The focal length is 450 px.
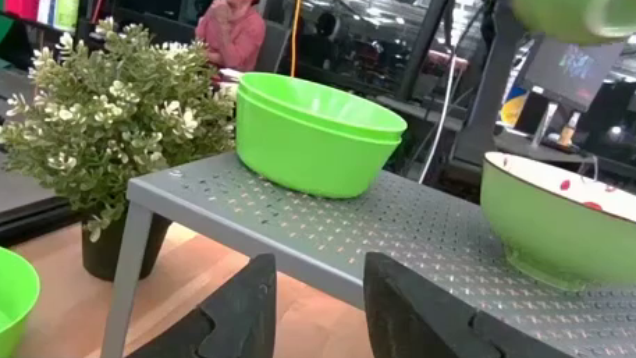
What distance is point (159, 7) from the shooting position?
338.3 centimetres

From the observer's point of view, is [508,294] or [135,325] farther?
[135,325]

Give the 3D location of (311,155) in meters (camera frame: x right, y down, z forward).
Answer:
(-0.005, -0.014, 0.265)

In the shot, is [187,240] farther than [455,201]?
Yes

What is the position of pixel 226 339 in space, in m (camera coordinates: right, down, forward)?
(-0.013, 0.023, 0.063)

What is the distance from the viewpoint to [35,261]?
0.377 m

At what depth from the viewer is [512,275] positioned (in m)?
0.269

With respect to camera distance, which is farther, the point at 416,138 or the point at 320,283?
the point at 416,138

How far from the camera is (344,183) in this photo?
286 mm

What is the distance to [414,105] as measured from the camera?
1.364m

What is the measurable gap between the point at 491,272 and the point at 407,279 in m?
0.194

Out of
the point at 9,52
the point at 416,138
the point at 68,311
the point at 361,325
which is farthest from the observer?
the point at 9,52

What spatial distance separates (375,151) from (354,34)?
2.825 metres

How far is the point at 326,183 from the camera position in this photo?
279mm

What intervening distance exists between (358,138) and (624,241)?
142 millimetres

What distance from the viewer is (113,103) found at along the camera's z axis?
0.304m

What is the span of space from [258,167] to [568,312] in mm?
186

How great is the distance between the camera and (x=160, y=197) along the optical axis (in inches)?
8.77

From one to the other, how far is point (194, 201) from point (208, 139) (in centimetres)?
11.7

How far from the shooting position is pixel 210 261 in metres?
0.476

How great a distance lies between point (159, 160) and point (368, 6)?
2849 mm

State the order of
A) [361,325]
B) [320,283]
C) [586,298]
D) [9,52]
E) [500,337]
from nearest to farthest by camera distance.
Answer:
[500,337]
[320,283]
[586,298]
[361,325]
[9,52]

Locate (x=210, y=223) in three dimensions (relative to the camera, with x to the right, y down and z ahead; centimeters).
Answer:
(-5.3, 2.2, 21.7)
